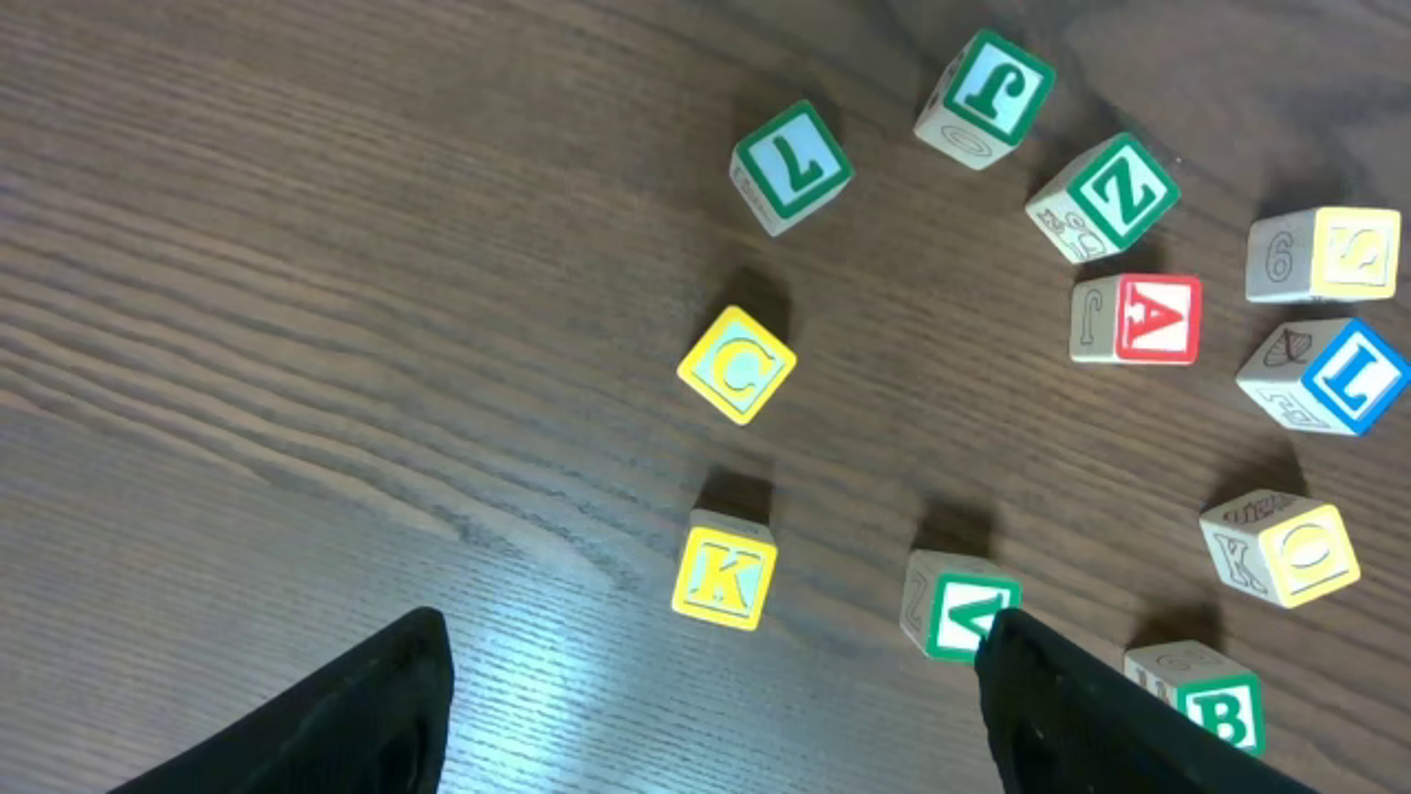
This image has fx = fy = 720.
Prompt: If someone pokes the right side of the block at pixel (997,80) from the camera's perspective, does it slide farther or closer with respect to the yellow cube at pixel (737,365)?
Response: Closer

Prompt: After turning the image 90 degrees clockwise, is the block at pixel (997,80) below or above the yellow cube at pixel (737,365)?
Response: Below

